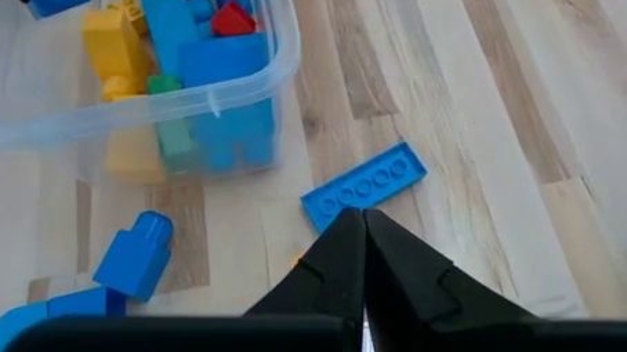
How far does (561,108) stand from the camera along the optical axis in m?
0.380

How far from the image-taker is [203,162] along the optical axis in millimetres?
340

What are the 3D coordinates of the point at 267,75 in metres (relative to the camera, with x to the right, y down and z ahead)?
(-0.023, -0.051, 0.226)

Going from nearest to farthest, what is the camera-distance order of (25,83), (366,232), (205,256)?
(366,232), (205,256), (25,83)

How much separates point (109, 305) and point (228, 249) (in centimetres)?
8.7

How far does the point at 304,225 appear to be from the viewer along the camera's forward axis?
349 millimetres

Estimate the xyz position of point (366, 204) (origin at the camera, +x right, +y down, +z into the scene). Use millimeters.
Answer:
(41, 22, 343)

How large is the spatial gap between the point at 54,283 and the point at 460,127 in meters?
0.341

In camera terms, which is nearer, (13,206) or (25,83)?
(13,206)

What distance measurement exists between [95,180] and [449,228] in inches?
10.95

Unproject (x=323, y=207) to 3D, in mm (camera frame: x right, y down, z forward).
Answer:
(8, 24, 344)

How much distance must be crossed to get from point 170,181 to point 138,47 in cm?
11.6

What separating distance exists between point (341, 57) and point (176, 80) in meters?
0.153

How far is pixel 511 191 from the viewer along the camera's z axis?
35.4 centimetres

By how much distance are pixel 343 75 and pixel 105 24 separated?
199mm

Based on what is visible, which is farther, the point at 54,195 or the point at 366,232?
the point at 54,195

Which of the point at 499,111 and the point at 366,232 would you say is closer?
the point at 366,232

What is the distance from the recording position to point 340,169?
36.5 cm

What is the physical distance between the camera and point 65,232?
0.353 metres

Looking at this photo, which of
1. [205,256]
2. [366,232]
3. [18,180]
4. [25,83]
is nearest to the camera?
[366,232]

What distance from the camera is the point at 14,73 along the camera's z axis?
410 mm

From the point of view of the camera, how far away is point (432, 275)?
71mm

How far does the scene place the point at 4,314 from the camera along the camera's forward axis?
0.301m
